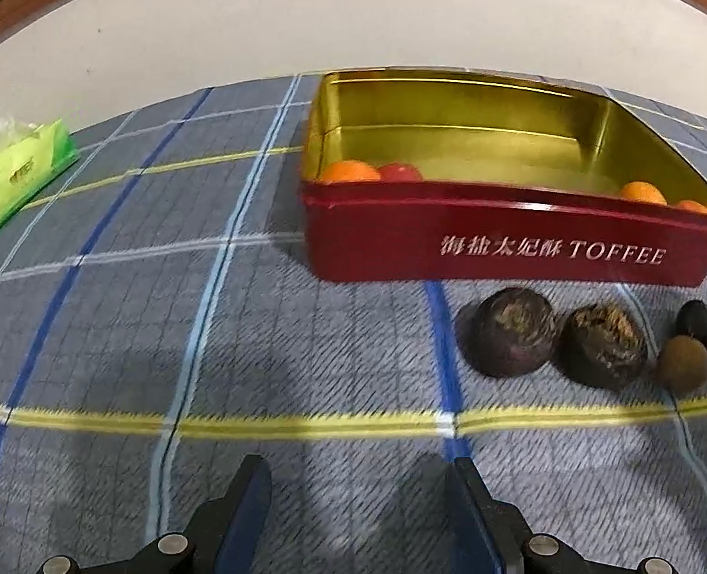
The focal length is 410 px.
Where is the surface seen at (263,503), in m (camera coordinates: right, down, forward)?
(-0.026, 0.060, 0.101)

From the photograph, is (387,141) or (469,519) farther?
(387,141)

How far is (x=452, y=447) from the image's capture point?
128 mm

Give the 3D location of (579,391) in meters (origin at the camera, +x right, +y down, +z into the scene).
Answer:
(0.089, 0.038, 0.140)

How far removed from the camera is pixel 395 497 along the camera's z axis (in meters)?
0.116

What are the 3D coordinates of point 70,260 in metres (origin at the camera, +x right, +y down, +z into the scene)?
(-0.184, -0.026, 0.223)

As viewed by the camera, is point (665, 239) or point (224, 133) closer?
point (665, 239)

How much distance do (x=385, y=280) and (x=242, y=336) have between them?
2.66 inches

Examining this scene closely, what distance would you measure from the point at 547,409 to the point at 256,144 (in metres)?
0.275

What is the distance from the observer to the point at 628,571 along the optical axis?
0.057 meters

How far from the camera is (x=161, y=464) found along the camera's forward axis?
127 millimetres

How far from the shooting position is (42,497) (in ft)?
0.377

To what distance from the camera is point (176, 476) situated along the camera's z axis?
0.407ft

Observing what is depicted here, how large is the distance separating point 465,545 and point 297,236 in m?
0.169

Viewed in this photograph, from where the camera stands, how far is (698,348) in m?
0.127

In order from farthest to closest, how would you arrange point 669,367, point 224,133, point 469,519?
point 224,133 → point 669,367 → point 469,519

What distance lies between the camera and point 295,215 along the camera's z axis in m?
0.229

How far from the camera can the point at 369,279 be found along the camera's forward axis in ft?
0.608

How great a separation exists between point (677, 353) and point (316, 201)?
0.530 ft

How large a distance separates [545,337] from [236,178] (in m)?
0.219

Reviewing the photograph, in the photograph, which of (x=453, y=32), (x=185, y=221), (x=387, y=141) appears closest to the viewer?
(x=185, y=221)

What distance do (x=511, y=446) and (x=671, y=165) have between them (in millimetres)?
228

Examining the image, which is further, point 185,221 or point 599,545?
point 185,221
